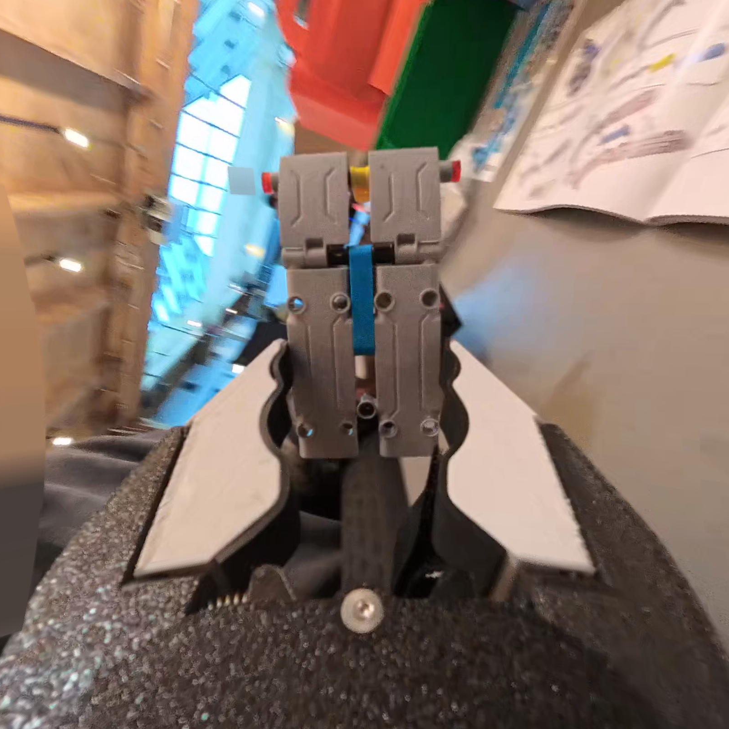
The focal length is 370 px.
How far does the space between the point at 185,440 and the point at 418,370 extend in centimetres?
8.1

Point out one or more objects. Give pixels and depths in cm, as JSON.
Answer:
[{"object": "grey brick assembly", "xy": [359, 300], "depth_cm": 13.2}]

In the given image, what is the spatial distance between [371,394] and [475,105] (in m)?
0.494

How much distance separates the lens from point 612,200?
170 millimetres

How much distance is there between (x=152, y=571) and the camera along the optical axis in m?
0.059

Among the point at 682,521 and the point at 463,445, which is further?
the point at 682,521

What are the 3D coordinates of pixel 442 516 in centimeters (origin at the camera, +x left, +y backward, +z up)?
(-1.5, -7.0, -3.0)

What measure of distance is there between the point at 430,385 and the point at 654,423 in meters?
0.081

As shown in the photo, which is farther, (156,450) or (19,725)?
(156,450)

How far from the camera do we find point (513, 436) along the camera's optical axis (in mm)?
85

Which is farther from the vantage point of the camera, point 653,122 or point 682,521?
point 653,122

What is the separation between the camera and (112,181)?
4.434m

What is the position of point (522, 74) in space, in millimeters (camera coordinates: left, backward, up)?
(-156, -372, 283)

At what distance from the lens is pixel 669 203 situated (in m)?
0.144

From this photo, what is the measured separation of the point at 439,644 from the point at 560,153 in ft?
0.911

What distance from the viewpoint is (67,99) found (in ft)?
11.576

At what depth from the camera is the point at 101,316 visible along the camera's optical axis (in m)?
4.932

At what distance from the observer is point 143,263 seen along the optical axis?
4.840 meters
